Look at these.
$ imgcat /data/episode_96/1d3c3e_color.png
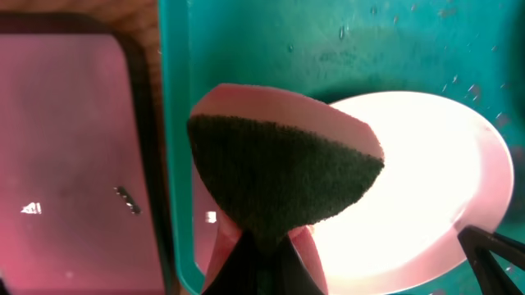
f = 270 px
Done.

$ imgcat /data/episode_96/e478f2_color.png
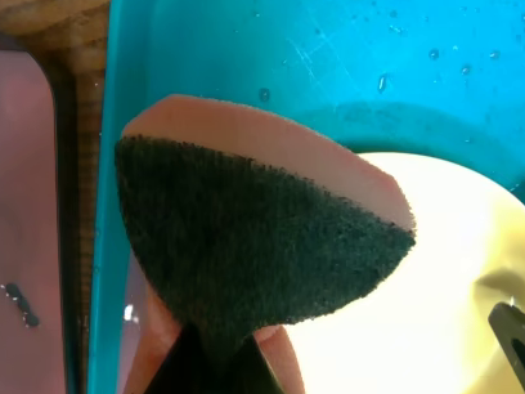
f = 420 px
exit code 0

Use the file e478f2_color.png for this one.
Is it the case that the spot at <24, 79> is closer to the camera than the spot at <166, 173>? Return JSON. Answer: {"estimate": false}
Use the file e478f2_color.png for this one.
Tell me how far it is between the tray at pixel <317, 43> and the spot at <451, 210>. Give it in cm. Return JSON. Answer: {"estimate_cm": 10.0}
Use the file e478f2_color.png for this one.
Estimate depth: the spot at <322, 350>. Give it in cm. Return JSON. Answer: {"estimate_cm": 22.8}
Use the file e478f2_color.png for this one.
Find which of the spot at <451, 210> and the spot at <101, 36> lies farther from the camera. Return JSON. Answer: {"estimate": "spot at <451, 210>"}
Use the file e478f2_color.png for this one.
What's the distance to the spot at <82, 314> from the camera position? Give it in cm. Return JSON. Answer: {"estimate_cm": 21.5}
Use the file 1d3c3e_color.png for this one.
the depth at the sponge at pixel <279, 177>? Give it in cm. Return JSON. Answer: {"estimate_cm": 7.7}
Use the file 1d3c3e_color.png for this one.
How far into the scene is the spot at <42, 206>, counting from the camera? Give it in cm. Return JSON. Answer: {"estimate_cm": 22.9}
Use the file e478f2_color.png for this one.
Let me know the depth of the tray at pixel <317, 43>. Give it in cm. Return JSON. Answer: {"estimate_cm": 18.2}
